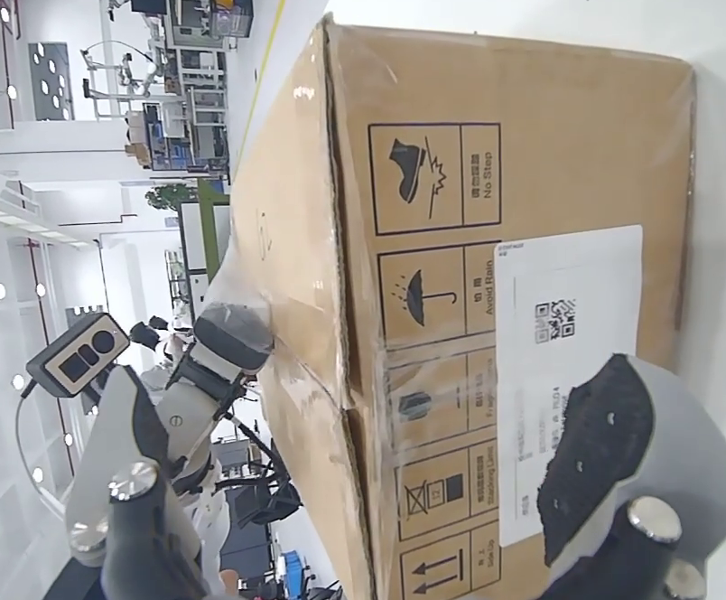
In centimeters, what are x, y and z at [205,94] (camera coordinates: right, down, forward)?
(-188.9, -242.3, 529.6)

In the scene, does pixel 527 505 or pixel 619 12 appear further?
pixel 619 12

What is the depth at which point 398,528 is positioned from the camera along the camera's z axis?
15.4 cm

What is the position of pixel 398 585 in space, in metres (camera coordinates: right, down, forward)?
(0.013, 0.114, 0.159)

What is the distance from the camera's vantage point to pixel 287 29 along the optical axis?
3.166m

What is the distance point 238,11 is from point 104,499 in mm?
4819

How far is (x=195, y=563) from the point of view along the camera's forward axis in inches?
2.87

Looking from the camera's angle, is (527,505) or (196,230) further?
(196,230)

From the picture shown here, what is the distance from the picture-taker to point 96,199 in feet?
20.045

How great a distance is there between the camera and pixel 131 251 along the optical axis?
6.237 meters

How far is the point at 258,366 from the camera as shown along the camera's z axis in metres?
0.305

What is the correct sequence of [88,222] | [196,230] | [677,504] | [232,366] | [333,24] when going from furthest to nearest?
[88,222]
[196,230]
[232,366]
[333,24]
[677,504]

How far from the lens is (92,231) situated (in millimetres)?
6223

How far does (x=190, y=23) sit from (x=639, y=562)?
5263 millimetres

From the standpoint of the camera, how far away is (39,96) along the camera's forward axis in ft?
18.373

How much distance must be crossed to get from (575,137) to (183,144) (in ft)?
20.203

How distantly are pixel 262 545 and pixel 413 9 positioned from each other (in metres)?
4.957

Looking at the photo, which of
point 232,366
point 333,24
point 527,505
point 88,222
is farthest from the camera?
point 88,222

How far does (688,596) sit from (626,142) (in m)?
0.159

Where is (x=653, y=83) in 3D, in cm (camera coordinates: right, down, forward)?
(11.3, -8.5, 16.8)

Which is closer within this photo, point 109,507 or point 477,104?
point 109,507

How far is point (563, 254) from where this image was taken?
0.533 ft

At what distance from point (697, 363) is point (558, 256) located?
0.095m
